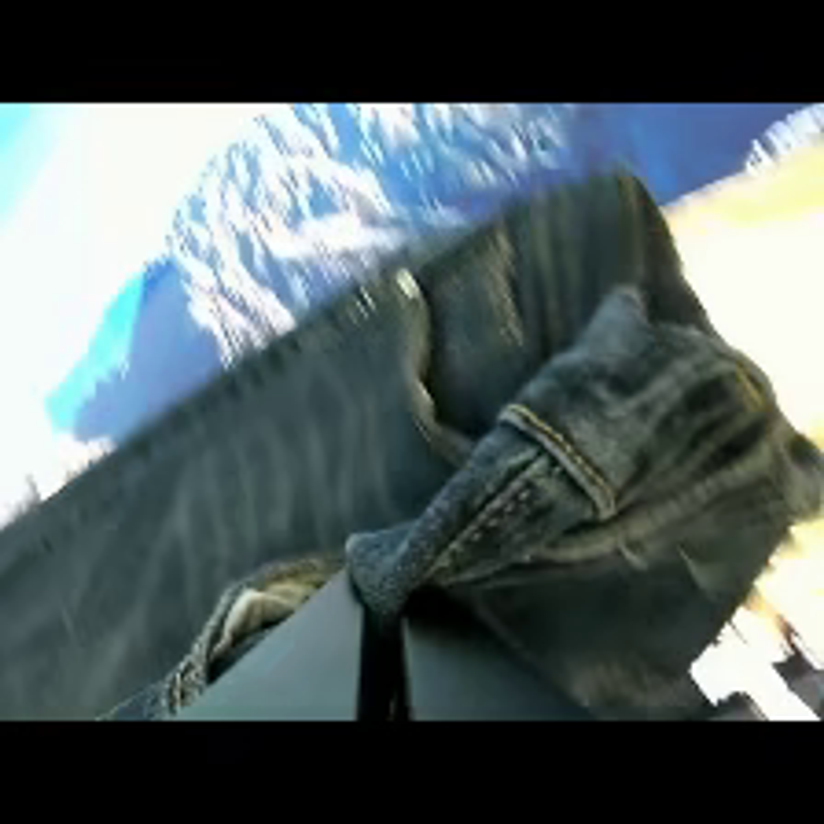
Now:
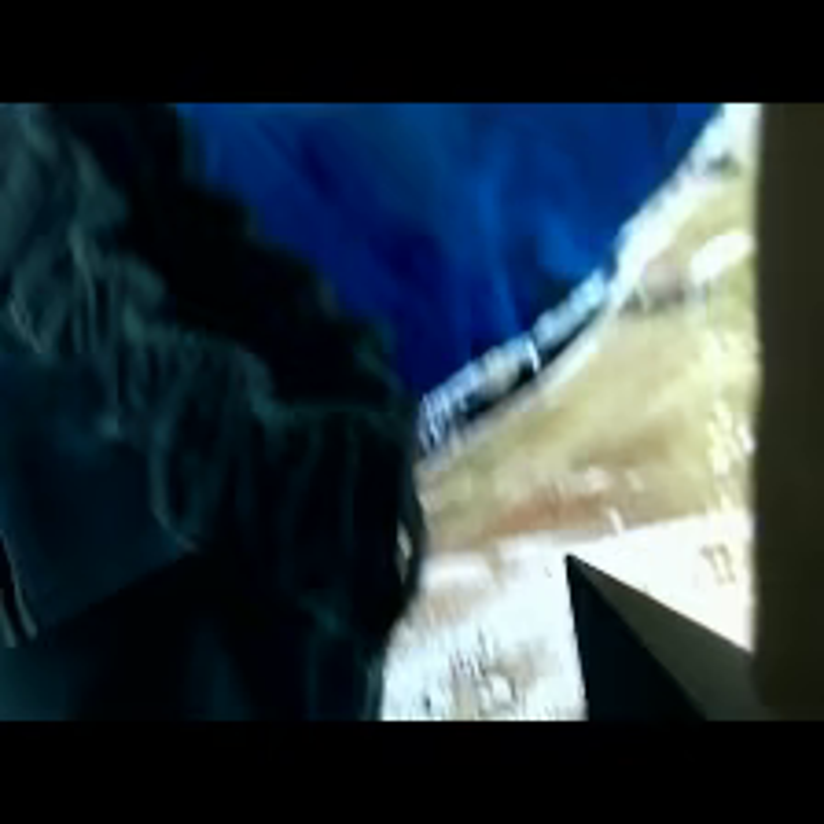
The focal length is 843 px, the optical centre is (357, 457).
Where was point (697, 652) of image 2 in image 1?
on the gripper
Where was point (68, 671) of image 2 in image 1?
on the gripper
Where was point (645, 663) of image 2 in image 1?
on the gripper
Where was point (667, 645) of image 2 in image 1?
on the gripper
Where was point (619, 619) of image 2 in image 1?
on the gripper
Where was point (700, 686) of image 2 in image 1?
on the gripper
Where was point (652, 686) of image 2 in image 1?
on the gripper
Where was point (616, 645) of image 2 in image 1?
on the gripper
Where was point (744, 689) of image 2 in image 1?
on the gripper
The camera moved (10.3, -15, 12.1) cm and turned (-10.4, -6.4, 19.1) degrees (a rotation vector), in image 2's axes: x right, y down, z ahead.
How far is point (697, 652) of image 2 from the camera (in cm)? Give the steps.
Same point in image 1: it moves with the camera, so can't triangulate
Depth by eye ≈ 12.7 cm
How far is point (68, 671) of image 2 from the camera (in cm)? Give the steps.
Same point in image 1: it moves with the camera, so can't triangulate
Depth by eye ≈ 11.5 cm
